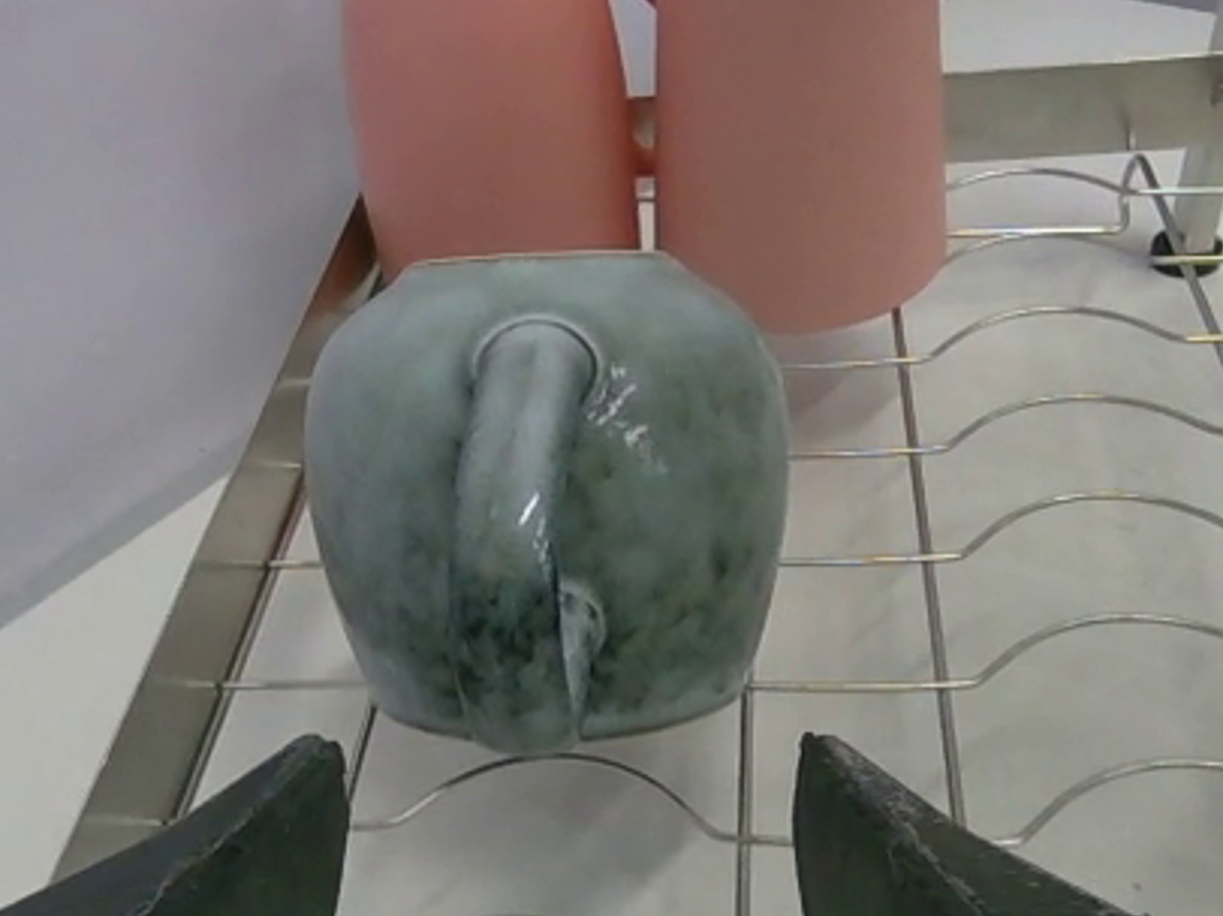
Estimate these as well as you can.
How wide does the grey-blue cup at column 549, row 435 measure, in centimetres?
8 centimetres

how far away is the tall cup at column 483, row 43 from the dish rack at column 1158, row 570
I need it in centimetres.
23 centimetres

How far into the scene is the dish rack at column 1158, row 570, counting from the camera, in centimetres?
32 centimetres

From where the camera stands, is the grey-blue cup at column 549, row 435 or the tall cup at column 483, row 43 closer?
the grey-blue cup

